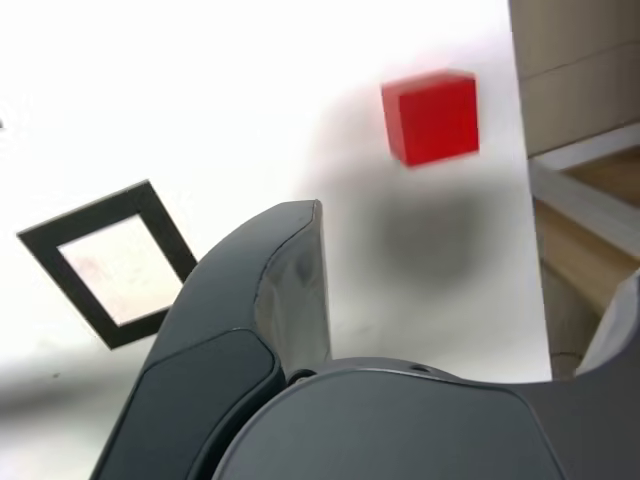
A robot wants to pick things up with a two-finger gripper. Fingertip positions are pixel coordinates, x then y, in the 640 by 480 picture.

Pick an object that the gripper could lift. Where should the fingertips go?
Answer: [[347, 109], [492, 117]]

